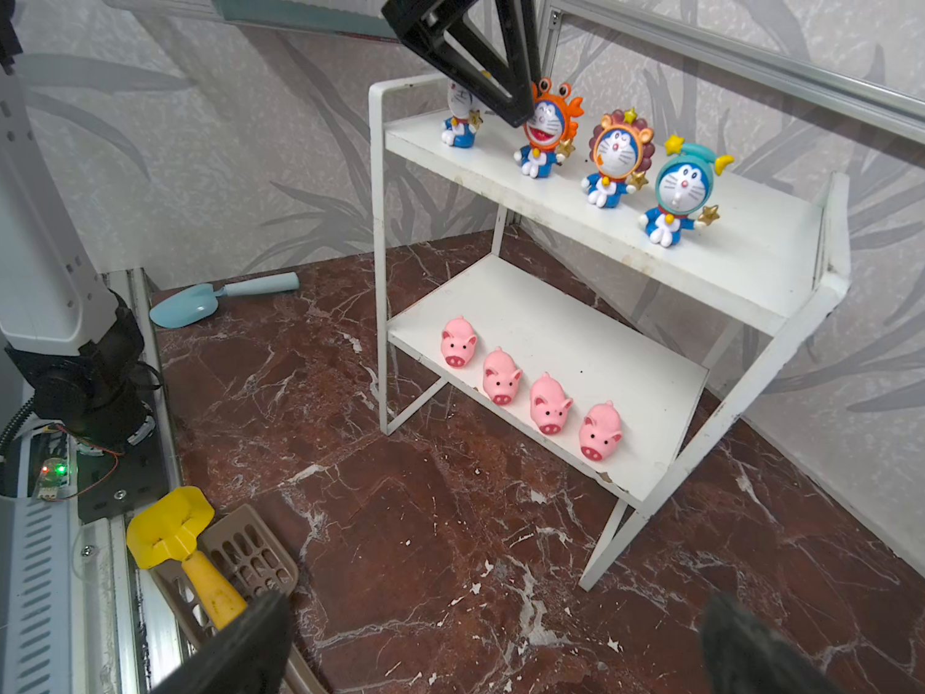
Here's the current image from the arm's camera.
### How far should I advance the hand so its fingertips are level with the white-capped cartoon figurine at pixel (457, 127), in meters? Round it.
0.26 m forward.

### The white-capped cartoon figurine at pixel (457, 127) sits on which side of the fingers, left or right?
Left!

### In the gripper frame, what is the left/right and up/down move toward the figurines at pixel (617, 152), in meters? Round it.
You'd move 0.08 m right and 0.09 m up.

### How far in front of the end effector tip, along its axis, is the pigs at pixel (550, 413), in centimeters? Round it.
About 23 cm along the axis.

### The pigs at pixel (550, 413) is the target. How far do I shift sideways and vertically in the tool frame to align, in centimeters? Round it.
Move the gripper 5 cm right and 9 cm down.

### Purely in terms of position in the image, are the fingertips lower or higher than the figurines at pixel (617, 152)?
The fingertips are lower in the image.

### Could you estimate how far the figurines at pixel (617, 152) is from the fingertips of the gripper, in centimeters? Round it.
Around 23 cm to the figurines at pixel (617, 152).

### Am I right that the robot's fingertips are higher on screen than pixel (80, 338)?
No.

